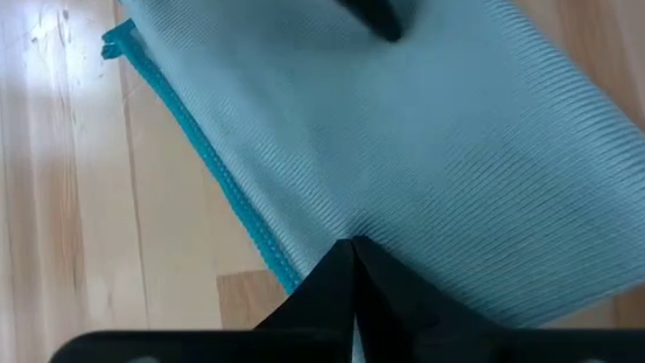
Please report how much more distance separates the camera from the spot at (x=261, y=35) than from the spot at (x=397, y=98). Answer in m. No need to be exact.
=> 0.02 m.
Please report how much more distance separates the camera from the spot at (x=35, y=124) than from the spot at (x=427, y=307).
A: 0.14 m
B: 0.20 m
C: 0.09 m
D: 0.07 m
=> A
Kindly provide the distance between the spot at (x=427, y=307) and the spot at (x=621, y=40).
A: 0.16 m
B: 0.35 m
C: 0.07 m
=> C
